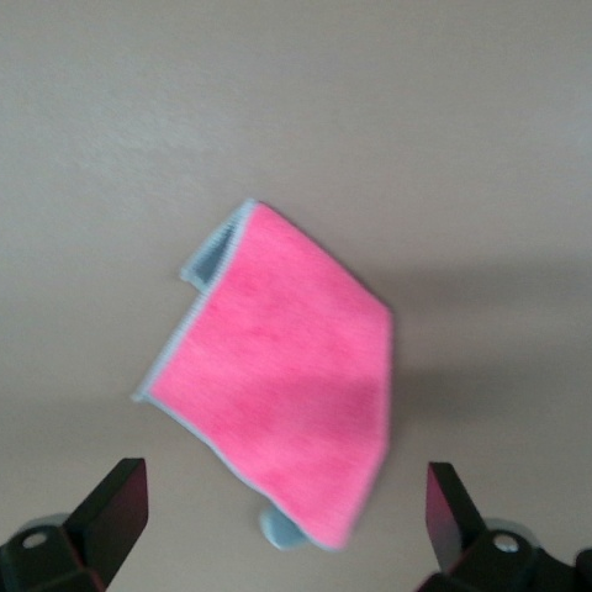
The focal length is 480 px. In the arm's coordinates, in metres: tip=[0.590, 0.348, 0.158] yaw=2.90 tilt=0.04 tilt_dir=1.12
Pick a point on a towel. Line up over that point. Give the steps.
Towel: at (274, 369)
Spot straight below the gripper: (305, 353)
Error right in the image ≈ -0.022 m
Error up in the image ≈ -0.012 m
Image right, in the arm's axes = (cos(yaw), sin(yaw)) = (cos(2.90), sin(2.90)) = (-0.971, 0.239)
Image up, in the arm's axes = (-sin(yaw), cos(yaw)) = (-0.239, -0.971)
Move = error right * image right + error up * image up = -0.022 * (-0.971, 0.239) + (-0.012) * (-0.239, -0.971) = (0.024, 0.006) m
Target = tip + move = (0.590, 0.348) + (0.024, 0.006) = (0.614, 0.354) m
Distance to move = sqrt(0.024^2 + 0.006^2) = 0.025 m
Lined up to begin with (within 0.02 m)? 0.025 >= 0.02, so no
